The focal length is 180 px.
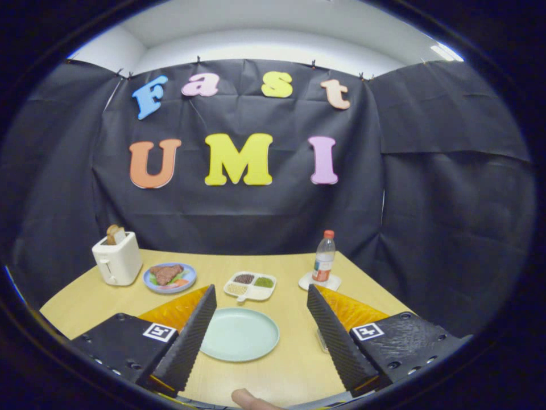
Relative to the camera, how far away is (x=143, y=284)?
1.550 feet

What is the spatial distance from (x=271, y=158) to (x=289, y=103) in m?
0.421

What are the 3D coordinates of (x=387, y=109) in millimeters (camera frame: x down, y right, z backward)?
(-728, 760, -867)

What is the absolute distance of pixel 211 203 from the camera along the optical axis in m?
0.927

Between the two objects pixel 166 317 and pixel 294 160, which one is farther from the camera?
pixel 294 160

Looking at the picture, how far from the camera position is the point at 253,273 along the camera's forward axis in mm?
658

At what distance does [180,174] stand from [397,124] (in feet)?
4.339

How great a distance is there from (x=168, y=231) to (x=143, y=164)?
46.5 centimetres

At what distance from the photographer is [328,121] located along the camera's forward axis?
98.2 cm

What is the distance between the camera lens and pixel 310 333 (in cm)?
33.9

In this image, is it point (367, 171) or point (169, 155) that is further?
point (367, 171)

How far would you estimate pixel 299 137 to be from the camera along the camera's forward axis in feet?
3.164

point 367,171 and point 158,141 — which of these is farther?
point 367,171

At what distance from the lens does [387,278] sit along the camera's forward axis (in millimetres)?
923

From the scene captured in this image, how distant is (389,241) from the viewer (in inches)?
38.03

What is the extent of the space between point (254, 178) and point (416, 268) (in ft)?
3.570

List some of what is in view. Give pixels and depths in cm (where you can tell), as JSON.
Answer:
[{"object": "wooden table", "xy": [290, 369]}, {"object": "pale green plate", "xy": [239, 333], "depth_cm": 32.9}, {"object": "black cloth booth wall", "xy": [239, 217], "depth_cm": 95.8}, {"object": "bottle", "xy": [324, 258], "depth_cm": 55.1}, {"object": "toaster", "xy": [116, 259], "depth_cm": 40.8}, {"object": "divided white tray", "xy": [251, 286], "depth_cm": 56.0}]

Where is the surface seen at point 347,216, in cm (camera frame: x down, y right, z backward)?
(7.5, 45.0, -104.8)
